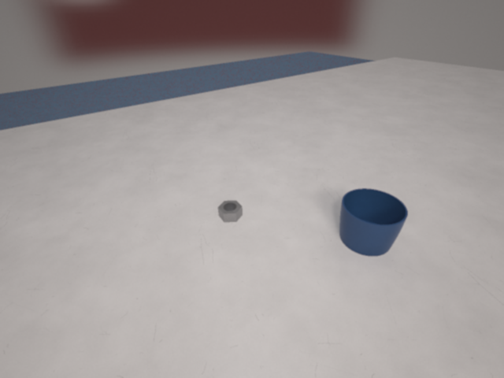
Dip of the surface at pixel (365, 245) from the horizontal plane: 83 degrees
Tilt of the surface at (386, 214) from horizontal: 84 degrees
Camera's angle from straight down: 56 degrees
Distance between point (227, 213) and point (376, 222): 170 millimetres
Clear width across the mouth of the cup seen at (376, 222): 58 millimetres
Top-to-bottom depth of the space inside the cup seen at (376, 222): 40 millimetres
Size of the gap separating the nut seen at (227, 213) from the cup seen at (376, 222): 112 millimetres
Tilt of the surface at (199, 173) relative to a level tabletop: 0 degrees
